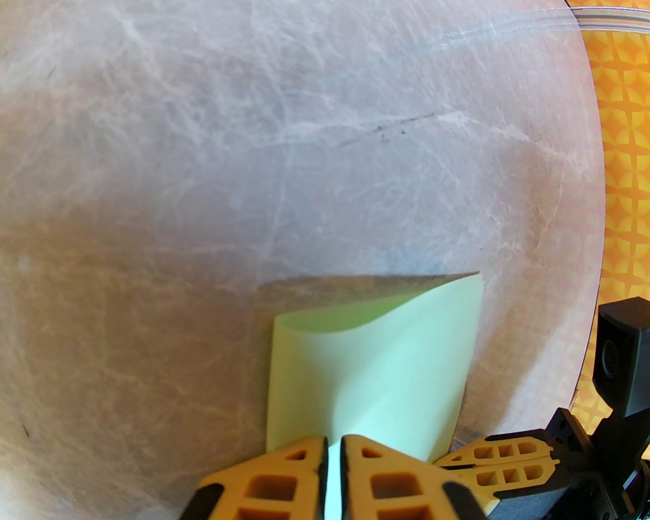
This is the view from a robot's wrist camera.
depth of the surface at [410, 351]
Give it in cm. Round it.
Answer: 11 centimetres
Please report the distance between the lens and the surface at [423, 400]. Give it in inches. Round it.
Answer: 5 inches
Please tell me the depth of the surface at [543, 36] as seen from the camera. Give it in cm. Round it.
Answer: 16 centimetres
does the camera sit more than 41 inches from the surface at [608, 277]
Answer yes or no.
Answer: No
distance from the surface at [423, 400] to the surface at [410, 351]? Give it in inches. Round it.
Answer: 1 inch
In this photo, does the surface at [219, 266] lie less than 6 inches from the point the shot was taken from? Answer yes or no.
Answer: Yes
